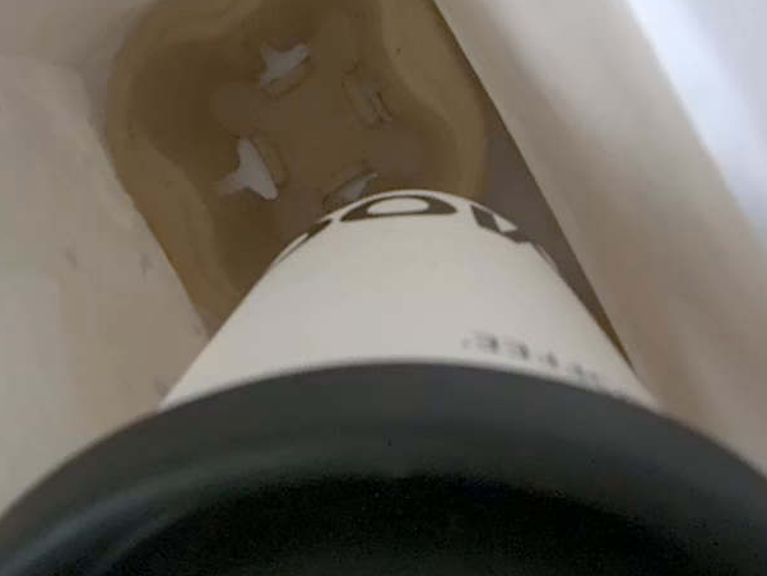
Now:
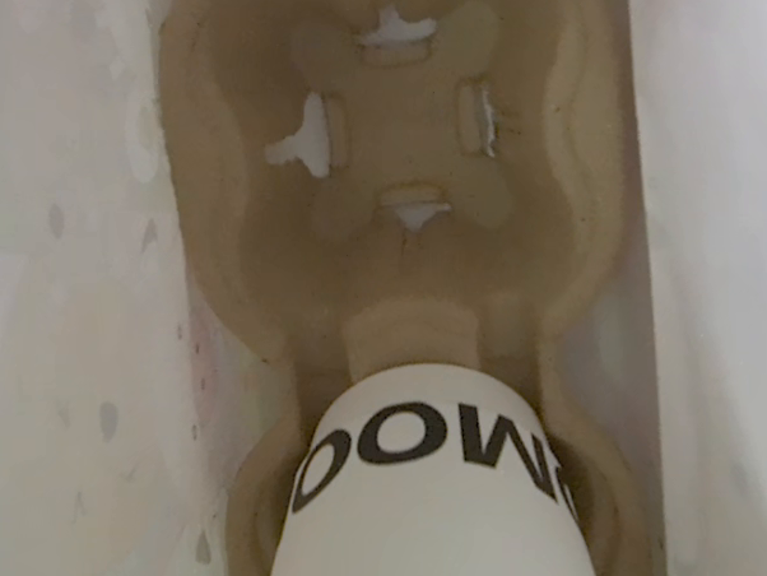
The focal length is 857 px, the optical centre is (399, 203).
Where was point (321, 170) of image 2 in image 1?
[271, 191]
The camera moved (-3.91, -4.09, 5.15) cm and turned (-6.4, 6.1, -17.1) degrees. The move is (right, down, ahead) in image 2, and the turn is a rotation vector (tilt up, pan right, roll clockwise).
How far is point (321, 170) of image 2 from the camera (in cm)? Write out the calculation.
Match in image 1: (271, 191)
Lens distortion: small
Without the rotation = (271, 191) rotated by (6.4, -6.1, 17.1) degrees = (199, 42)
Disparity in y = 42 − 170 = -128 px
Pixels from centre = 42 − 203 = -161 px
Depth = (focal length × move down − pixels from centre × move ahead) / disparity = (857 × (-4.09) − (-161) × 5.15) / (-128) = (-3505.13 − (-829.15)) / (-128) = -2675.98 / (-128) = 20.9 cm
